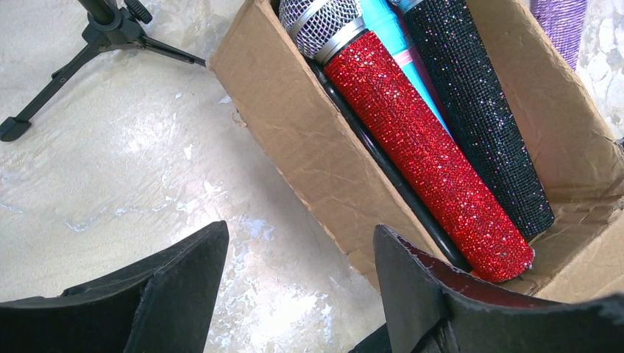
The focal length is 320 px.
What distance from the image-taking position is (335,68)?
0.191 meters

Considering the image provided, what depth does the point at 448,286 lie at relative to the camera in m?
0.077

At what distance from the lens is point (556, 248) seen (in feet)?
0.700

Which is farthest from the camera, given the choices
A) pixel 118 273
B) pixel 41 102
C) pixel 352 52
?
pixel 41 102

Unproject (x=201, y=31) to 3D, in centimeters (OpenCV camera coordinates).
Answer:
(-10.6, -13.6, 29.3)

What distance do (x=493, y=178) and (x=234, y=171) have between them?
213 millimetres

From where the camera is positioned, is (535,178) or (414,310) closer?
(414,310)

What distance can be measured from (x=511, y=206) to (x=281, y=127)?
0.573ft

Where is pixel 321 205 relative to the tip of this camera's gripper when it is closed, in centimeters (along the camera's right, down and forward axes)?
(1.1, -0.7, 5.9)

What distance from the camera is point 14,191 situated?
25.6cm

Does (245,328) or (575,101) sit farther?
(245,328)

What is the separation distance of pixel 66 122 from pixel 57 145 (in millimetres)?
21

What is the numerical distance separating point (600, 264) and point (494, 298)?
0.204m

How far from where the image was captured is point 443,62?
213 millimetres

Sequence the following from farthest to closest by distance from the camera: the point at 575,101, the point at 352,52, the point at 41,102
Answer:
the point at 41,102 → the point at 575,101 → the point at 352,52

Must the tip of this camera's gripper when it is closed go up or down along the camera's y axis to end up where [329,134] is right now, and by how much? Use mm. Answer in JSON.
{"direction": "up", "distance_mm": 49}

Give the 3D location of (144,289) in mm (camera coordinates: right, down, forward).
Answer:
(-41, 27, 76)

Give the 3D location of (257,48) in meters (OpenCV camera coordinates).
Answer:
(-0.034, -0.074, 0.182)

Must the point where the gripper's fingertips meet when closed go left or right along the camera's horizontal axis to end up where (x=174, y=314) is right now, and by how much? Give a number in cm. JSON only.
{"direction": "left", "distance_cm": 3.4}

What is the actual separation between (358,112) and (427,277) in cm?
13.4

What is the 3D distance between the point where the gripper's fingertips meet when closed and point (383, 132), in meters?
0.088

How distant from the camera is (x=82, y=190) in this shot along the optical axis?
0.265 meters

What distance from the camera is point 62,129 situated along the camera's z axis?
0.265 meters

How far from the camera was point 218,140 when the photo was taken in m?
0.290

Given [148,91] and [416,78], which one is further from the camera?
[148,91]

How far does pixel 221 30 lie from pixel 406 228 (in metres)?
0.247

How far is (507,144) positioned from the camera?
0.720ft
